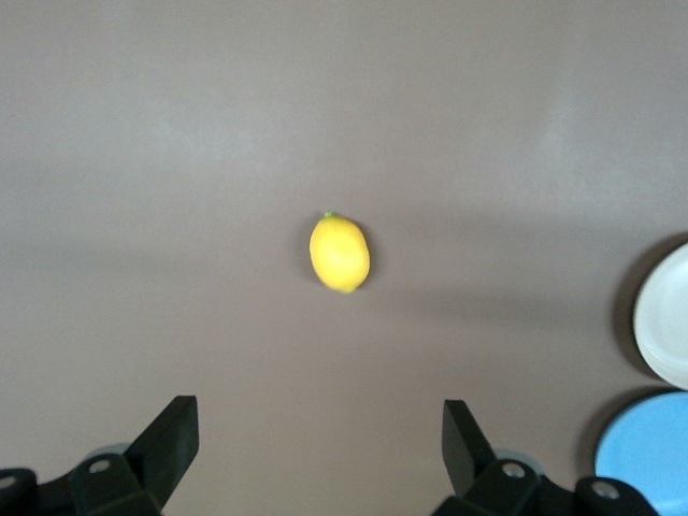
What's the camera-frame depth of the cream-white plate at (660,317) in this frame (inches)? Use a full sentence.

The distance between the lens and the cream-white plate at (660,317) is 19.1 in.

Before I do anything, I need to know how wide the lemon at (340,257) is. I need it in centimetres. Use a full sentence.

The span of the lemon at (340,257) from edge to edge is 7.3 cm.

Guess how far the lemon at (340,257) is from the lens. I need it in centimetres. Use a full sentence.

The camera is separated from the lemon at (340,257) by 46.4 cm.

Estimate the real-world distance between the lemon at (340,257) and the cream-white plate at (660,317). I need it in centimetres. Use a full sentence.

A straight line from the lemon at (340,257) to the cream-white plate at (660,317) would be 38.4 cm long.

